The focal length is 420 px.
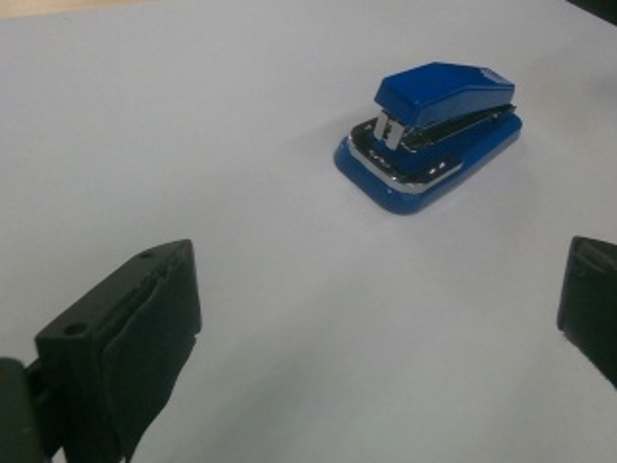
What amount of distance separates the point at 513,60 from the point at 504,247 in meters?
0.22

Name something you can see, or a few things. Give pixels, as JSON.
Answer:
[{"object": "stapler", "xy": [430, 132]}]

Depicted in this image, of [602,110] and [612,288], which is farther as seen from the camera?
[602,110]

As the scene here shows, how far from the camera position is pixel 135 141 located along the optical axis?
0.709ft

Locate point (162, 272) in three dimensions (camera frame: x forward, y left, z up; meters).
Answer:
(0.082, 0.027, -0.008)

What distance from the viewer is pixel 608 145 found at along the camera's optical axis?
28.7 centimetres

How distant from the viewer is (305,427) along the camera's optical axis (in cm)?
14.3

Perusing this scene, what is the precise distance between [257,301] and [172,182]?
75mm

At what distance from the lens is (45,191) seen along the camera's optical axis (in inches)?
7.47

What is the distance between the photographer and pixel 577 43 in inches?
15.55

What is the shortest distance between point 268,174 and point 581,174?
203 millimetres

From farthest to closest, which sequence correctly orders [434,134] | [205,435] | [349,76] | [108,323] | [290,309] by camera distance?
[349,76]
[434,134]
[290,309]
[205,435]
[108,323]

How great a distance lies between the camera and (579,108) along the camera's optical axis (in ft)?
1.03

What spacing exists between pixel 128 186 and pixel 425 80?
14.7 cm

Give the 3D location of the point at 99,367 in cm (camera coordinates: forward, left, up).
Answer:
(6.2, 3.0, -2.0)

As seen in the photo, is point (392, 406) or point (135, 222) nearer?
point (392, 406)

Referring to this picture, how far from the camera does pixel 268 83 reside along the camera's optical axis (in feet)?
0.88

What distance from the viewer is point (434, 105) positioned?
0.19 metres
